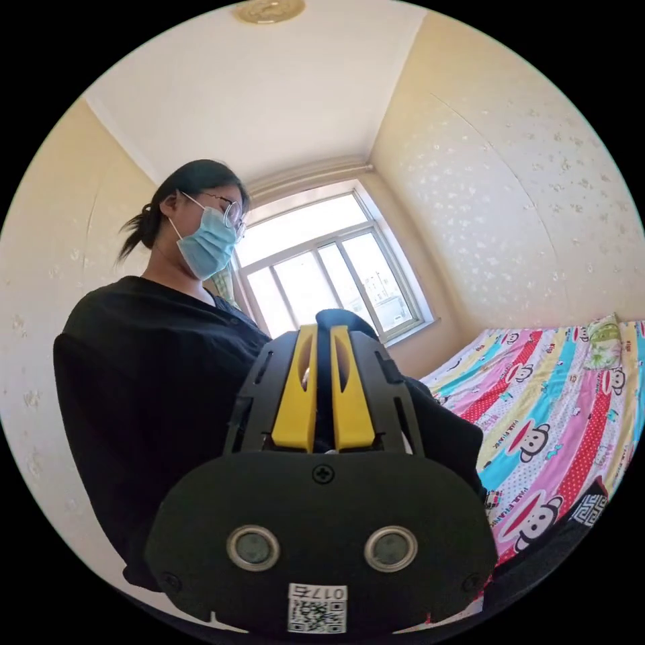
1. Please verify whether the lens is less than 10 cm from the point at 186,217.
No
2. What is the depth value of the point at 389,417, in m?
About 0.064 m from the camera.
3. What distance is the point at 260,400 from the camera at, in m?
Approximately 0.072 m.
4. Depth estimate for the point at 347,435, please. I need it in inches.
Approximately 2.4 in.
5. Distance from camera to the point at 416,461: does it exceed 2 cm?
Yes
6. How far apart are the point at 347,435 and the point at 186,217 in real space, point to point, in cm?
roughly 34.8 cm
